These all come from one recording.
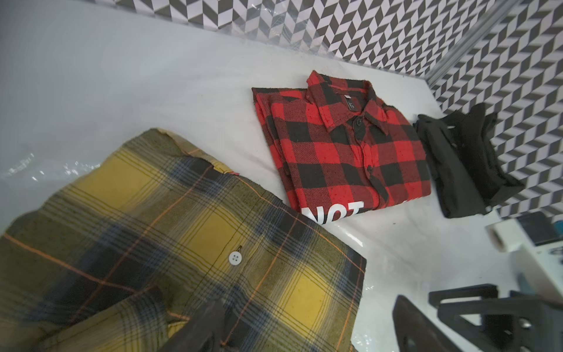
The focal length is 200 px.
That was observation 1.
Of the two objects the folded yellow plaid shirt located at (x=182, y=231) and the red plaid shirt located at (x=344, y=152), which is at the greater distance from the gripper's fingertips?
red plaid shirt
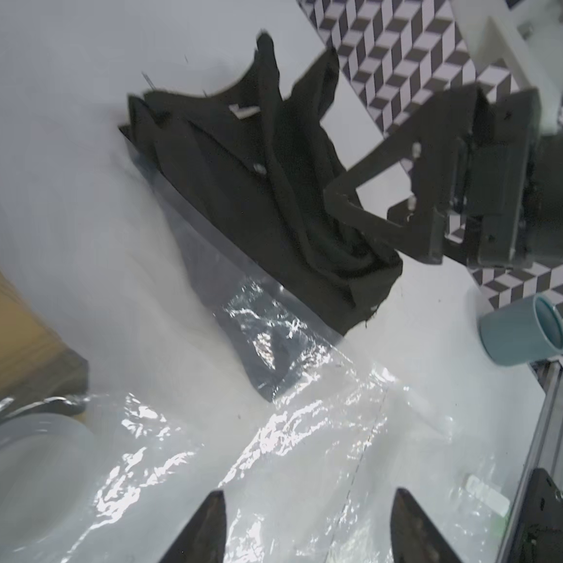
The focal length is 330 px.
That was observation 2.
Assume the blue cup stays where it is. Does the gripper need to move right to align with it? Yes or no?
Yes.
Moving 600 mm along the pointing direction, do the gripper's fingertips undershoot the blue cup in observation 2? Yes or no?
No.
